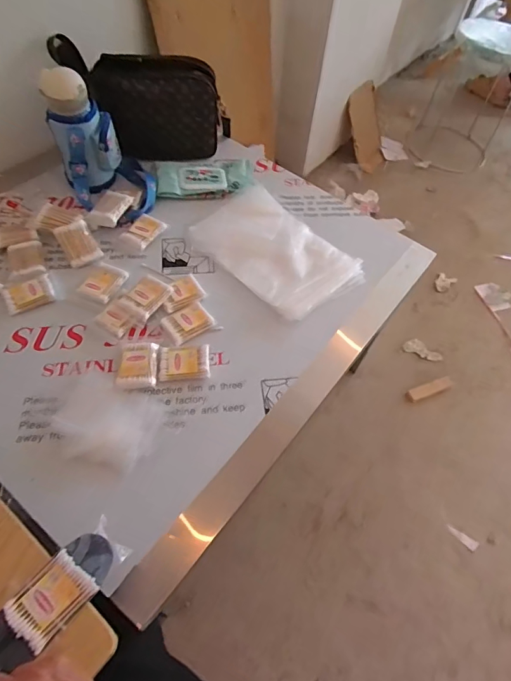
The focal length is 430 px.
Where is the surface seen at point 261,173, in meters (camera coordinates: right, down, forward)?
(0.013, -0.352, 0.906)

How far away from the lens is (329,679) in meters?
0.833

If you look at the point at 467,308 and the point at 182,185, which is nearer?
the point at 182,185

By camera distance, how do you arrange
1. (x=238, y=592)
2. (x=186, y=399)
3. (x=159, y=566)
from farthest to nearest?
1. (x=238, y=592)
2. (x=186, y=399)
3. (x=159, y=566)

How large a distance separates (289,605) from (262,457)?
0.486 metres

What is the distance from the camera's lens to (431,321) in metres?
1.332

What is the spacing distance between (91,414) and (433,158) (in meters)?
1.866

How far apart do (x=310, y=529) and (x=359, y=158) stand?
1405mm

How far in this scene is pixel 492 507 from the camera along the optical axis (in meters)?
1.035

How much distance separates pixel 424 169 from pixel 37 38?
4.600 ft

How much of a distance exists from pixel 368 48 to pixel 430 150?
568 mm

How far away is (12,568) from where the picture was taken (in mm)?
459

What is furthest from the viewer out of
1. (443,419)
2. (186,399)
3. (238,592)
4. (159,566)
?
(443,419)

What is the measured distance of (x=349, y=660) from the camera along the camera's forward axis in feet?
2.804

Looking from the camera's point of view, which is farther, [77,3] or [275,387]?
[77,3]

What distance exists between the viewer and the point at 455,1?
7.160 ft

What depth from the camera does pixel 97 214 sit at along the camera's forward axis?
31.23 inches

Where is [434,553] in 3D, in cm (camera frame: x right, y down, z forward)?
(41.1, 48.9, 98.6)

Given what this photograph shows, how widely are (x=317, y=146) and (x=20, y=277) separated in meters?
1.234

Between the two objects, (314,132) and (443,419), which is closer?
(443,419)

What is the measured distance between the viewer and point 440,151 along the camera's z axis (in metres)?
1.869

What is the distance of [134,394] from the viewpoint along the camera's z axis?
627 mm

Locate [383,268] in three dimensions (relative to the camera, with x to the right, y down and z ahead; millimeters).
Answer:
(245, -137, 819)
